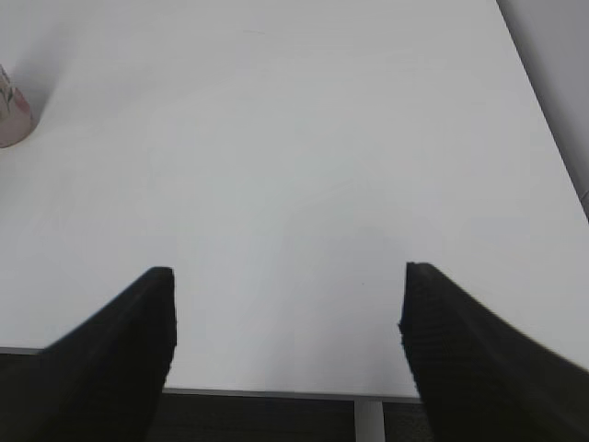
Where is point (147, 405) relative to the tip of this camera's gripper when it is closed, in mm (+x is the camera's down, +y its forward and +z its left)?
(18, -22, 31)

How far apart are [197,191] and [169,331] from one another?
0.316 m

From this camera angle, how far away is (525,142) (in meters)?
0.461

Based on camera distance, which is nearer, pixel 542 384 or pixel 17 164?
pixel 542 384

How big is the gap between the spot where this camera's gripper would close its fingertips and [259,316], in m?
0.238

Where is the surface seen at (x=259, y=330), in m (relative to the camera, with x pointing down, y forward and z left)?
(0.096, 0.344, 0.028)

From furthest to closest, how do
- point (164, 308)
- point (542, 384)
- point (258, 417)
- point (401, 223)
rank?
point (258, 417), point (401, 223), point (164, 308), point (542, 384)

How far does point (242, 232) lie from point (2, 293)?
192mm

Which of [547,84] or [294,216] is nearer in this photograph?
[294,216]

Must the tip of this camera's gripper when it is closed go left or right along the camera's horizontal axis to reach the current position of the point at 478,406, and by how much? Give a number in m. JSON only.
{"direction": "right", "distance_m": 0.033}

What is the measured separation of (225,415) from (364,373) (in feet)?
2.492

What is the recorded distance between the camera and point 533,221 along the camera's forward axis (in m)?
0.406

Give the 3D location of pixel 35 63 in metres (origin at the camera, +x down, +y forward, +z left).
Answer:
(-0.159, 0.516, 0.296)

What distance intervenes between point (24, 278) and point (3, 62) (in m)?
0.293

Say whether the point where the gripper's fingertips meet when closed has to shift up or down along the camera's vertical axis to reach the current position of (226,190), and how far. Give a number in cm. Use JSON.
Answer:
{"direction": "up", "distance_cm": 3.9}

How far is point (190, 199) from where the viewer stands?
0.413 m

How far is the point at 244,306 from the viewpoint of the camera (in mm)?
354

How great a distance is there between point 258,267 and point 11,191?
238mm

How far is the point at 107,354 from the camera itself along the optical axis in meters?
0.080

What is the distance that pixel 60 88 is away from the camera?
1.622ft

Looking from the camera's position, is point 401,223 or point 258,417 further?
point 258,417

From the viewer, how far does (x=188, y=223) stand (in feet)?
1.305

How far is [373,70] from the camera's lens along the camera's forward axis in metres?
0.526

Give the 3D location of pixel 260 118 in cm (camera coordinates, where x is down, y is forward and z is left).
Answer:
(-9.1, 47.8, 3.8)

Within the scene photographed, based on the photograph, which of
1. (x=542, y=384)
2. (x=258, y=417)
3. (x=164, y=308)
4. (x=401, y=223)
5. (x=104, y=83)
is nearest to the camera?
(x=542, y=384)

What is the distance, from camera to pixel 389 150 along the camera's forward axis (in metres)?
0.452
